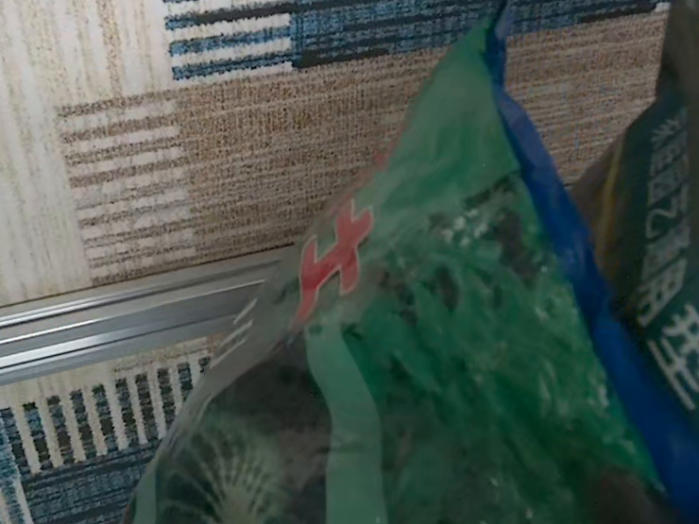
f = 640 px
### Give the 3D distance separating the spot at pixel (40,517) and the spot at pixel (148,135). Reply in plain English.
That's roughly 11.6 inches.

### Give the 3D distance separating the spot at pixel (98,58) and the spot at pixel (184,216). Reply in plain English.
That's roughly 4.3 inches.

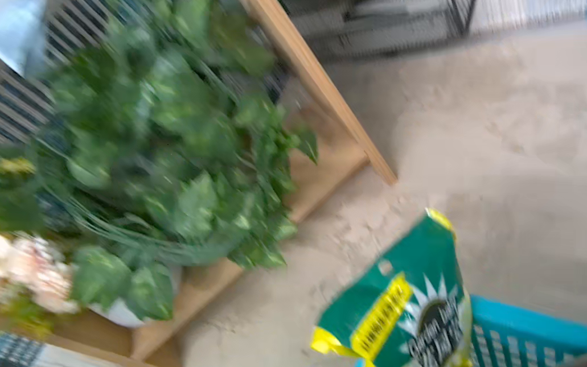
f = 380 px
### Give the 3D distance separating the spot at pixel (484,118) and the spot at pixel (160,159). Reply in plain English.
That's roughly 14.4 inches.

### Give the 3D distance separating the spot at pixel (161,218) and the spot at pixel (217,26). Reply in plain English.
That's roughly 6.8 inches.

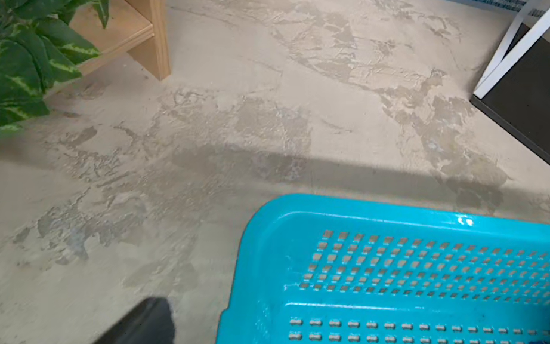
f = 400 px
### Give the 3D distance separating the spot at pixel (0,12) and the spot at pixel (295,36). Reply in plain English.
That's roughly 11.5 inches.

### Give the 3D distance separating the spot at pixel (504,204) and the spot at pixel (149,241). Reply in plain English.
That's roughly 13.3 inches.

